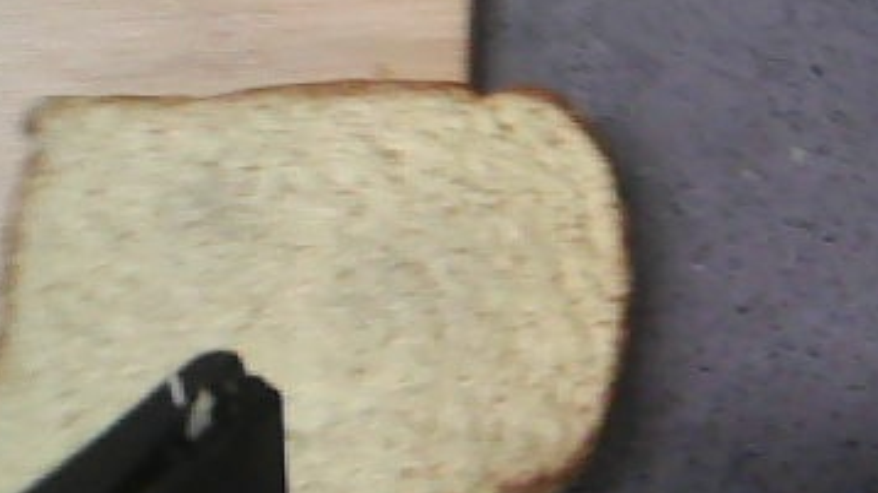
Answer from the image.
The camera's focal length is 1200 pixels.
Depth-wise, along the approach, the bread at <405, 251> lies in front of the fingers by 160 millimetres.
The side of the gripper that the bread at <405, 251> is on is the left.
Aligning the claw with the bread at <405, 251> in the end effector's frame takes 51 millimetres left and 65 millimetres down.
